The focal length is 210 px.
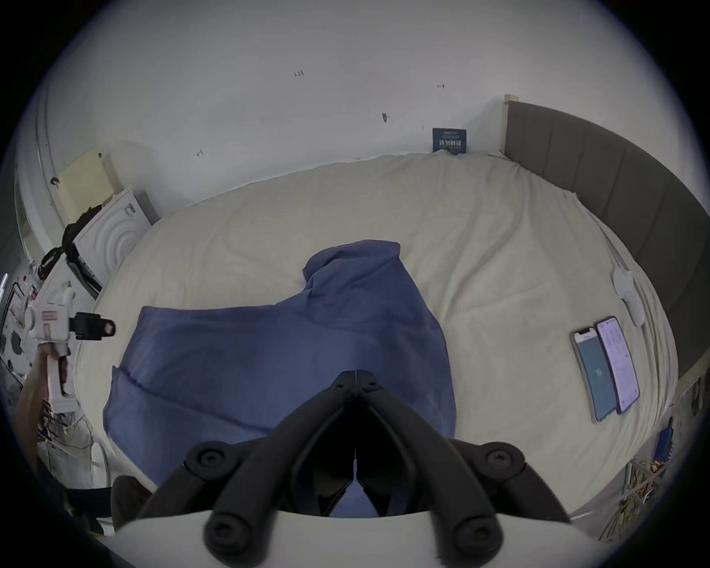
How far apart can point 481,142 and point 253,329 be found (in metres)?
1.197

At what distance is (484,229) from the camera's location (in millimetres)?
348

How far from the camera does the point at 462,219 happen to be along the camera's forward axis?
0.384 m

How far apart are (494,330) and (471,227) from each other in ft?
0.709

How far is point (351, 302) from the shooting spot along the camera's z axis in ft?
0.900

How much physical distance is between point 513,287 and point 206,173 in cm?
140.9

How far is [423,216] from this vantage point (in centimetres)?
40.8

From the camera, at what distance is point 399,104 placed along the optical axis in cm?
69.0

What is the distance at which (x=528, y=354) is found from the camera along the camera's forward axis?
198 millimetres

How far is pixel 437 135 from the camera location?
2.563ft

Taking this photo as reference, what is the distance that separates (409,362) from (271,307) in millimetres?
211

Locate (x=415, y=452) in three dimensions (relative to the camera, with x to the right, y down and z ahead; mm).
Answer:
(18, 50, 48)

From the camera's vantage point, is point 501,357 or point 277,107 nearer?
point 501,357

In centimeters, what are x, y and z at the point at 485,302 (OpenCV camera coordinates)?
(18.2, 2.6, 25.6)

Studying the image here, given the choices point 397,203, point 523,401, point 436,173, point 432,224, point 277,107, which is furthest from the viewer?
point 277,107

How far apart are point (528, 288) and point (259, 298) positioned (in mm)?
434

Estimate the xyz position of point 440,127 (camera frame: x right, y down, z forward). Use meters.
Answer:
(0.400, -0.731, 0.750)

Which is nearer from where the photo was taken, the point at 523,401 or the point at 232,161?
the point at 523,401

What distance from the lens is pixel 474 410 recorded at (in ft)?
0.577

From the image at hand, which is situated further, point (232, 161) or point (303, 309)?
point (232, 161)

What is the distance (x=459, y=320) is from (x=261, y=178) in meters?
1.007

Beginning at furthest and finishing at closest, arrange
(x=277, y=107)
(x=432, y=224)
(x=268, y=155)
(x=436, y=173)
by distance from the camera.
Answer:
(x=268, y=155), (x=277, y=107), (x=436, y=173), (x=432, y=224)

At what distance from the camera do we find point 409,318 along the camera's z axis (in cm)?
25.3
